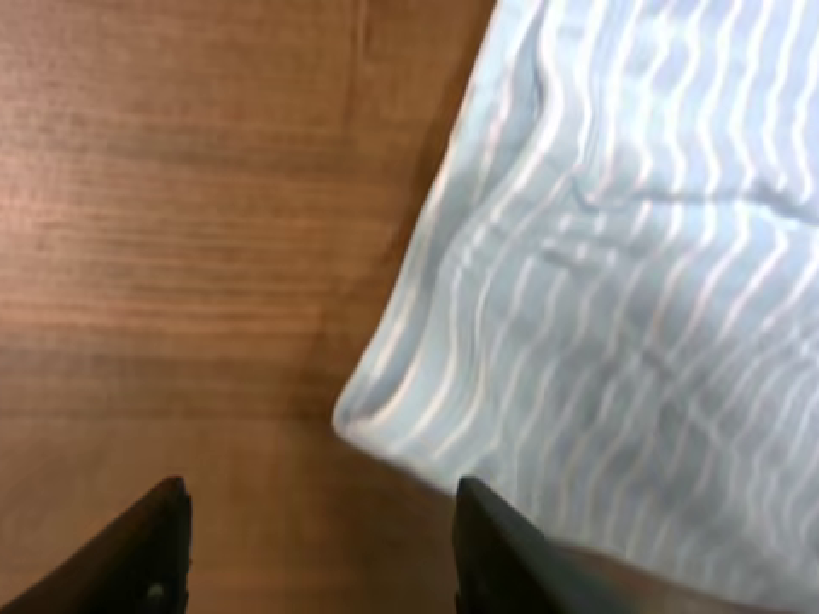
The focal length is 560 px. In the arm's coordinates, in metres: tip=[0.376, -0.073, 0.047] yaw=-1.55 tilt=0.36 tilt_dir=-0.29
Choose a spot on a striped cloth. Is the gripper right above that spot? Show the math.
Striped cloth: pixel (616, 364)
Spot straight below the gripper: (298, 405)
Offset right in the picture ≈ 0.095 m
Offset up in the picture ≈ 0.011 m
Picture right, in the arm's axes = (cos(yaw), sin(yaw)) = (cos(-1.55), sin(-1.55)) = (0.021, -1.000)
Picture up, in the arm's axes = (-sin(yaw), cos(yaw)) = (1.000, 0.021)
Move = offset right × picture right + offset up × picture up = 0.095 × (0.021, -1.000) + 0.011 × (1.000, 0.021) = (0.013, -0.095) m
Target = tip + move = (0.376, -0.073) + (0.013, -0.095) = (0.389, -0.168) m
Distance to move = √(0.013² + (-0.095)²) = 0.096 m
Lined up (within 0.02 m)? 0.096 ≥ 0.02, so no
